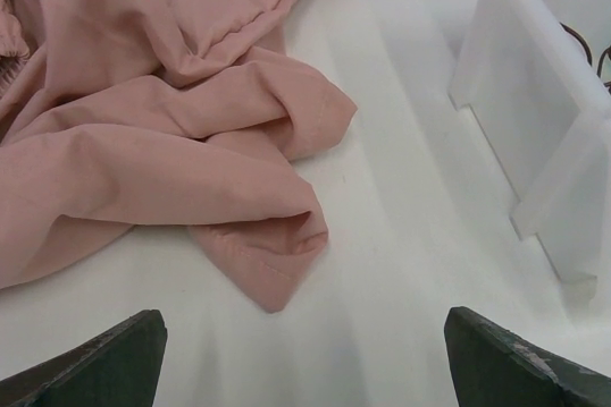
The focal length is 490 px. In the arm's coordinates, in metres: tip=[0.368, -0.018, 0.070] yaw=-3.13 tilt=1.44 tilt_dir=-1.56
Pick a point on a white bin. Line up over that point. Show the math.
White bin: at (560, 132)
Spot straight below the gripper: (307, 380)
Offset right in the picture ≈ 0.103 m
Offset up in the picture ≈ 0.083 m
Picture right, in the arm's axes = (cos(yaw), sin(yaw)) = (cos(-3.13), sin(-3.13)) = (-1.000, -0.012)
Picture up, in the arm's axes = (-sin(yaw), cos(yaw)) = (0.012, -1.000)
Move = offset right · picture right + offset up · picture up = 0.103 · (-1.000, -0.012) + 0.083 · (0.012, -1.000) = (-0.102, -0.084) m
Goal = tip + move = (0.368, -0.018) + (-0.102, -0.084) = (0.266, -0.102) m
Length of the move = √((-0.102)² + (-0.084)²) = 0.132 m
Lined up before the move (within 0.02 m)? 0.132 ≥ 0.02, so no
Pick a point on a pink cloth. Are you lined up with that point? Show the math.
Pink cloth: at (152, 52)
Spot straight below the gripper: (307, 380)
Offset right in the picture ≈ -0.071 m
Offset up in the picture ≈ 0.140 m
Picture right, in the arm's axes = (cos(yaw), sin(yaw)) = (cos(-3.13), sin(-3.13)) = (-1.000, -0.012)
Picture up, in the arm's axes = (-sin(yaw), cos(yaw)) = (0.012, -1.000)
Move = offset right · picture right + offset up · picture up = -0.071 · (-1.000, -0.012) + 0.140 · (0.012, -1.000) = (0.073, -0.139) m
Goal = tip + move = (0.368, -0.018) + (0.073, -0.139) = (0.441, -0.157) m
Length of the move = √(0.073² + (-0.139)²) = 0.157 m
Lined up (within 0.02 m)? 0.157 ≥ 0.02, so no
